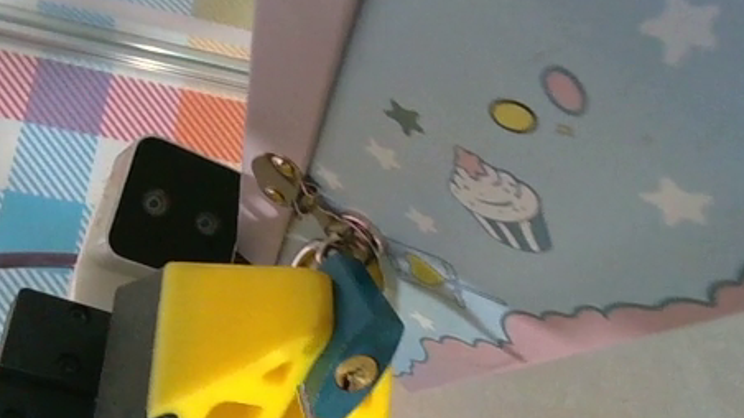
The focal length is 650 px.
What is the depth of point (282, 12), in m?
0.091
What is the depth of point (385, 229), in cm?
12.4
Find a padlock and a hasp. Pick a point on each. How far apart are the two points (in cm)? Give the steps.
Padlock: pixel (362, 328), depth ≈ 11.6 cm
Hasp: pixel (287, 178), depth ≈ 13.7 cm
Gap in the image plane ≈ 3.3 cm
Depth gap = 13.7 - 11.6 = 2.1 cm
Distance = √(gap in the image plane² + depth gap²) = √(3.3² + 2.1²) = 3.9 cm
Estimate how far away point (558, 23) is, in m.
0.063
